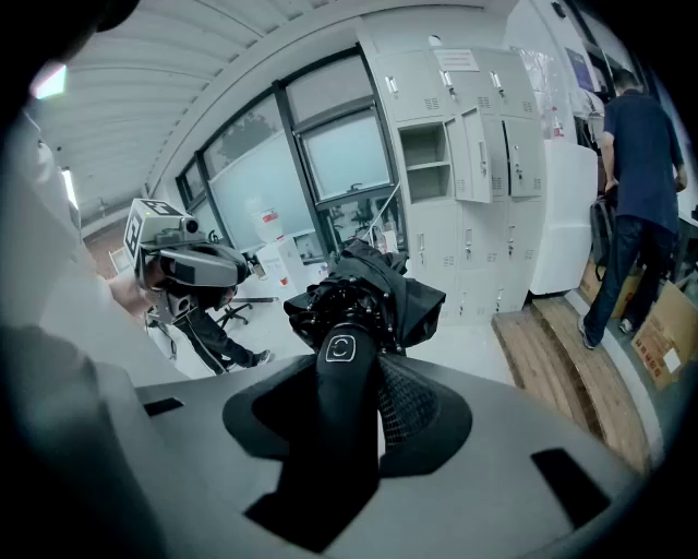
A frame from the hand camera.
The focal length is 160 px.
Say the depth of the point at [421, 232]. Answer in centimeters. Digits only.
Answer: 90.6
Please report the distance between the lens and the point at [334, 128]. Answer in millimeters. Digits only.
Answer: 1288
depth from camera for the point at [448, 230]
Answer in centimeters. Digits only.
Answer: 85.3
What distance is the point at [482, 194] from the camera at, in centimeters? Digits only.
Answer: 56.7
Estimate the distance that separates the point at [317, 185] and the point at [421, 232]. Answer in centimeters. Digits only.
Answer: 130.7
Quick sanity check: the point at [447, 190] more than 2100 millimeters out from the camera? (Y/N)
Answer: N
